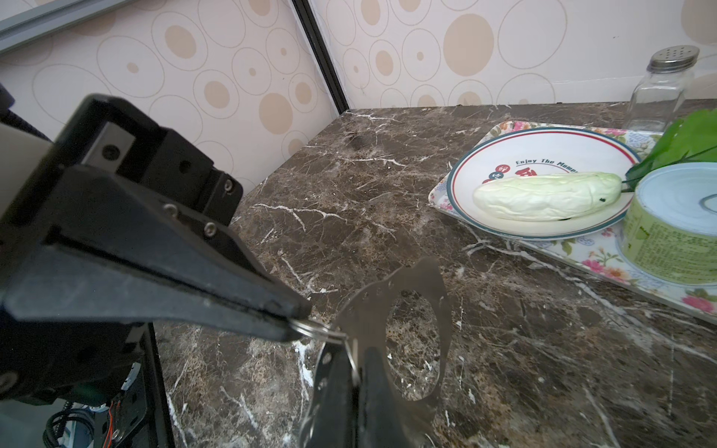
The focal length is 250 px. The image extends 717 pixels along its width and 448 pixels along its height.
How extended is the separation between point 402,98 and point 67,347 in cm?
73.5

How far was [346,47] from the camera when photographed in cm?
70.8

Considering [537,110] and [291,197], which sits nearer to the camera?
[537,110]

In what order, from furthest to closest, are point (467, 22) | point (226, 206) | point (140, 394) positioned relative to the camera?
point (467, 22) > point (140, 394) > point (226, 206)

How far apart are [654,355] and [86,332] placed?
348 millimetres

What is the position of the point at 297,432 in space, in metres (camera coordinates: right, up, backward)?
(-0.060, -0.194, -0.248)

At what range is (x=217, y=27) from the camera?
1.936 ft

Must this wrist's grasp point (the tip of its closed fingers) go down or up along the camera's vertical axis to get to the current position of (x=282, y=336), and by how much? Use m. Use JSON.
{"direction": "up", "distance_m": 0.017}

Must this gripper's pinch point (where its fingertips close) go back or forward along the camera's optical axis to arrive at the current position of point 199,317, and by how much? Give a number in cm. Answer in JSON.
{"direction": "back", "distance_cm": 1.8}

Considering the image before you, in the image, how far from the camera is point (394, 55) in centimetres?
62.6

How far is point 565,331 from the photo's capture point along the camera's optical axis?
0.719 feet

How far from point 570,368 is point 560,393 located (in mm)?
21

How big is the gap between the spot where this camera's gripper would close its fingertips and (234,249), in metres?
0.075

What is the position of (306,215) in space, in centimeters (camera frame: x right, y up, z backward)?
(-10.2, 1.4, -49.9)

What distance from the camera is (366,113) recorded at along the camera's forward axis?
0.728m

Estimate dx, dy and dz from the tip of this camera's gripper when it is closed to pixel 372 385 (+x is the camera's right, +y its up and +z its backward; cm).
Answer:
(0.4, 0.6, 2.1)

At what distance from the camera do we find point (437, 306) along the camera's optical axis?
268mm

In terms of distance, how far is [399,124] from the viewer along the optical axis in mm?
603

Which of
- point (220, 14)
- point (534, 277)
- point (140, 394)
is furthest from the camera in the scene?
point (220, 14)

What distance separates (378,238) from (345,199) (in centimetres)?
13.4

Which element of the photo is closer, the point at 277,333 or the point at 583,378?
the point at 277,333

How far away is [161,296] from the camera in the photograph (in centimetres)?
7.6

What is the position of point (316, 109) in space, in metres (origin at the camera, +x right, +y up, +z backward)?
(-0.133, 0.343, -0.818)

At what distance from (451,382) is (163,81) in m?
0.736

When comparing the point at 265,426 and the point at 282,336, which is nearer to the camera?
the point at 282,336

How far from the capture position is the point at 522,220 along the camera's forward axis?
10.90 inches

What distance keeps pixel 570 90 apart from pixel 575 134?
0.174m
